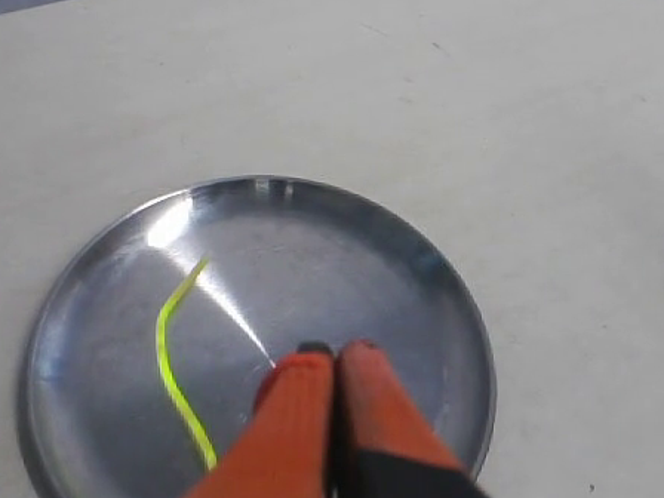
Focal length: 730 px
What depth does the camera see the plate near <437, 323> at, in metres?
0.450 m from the camera.

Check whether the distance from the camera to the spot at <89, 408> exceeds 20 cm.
Yes

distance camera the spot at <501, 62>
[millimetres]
Close to 639 mm.

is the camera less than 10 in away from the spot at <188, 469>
No

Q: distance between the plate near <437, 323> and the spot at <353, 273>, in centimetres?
Looks like 6.3 cm.

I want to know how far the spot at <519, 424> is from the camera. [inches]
Roughly 17.0 in from the viewpoint.

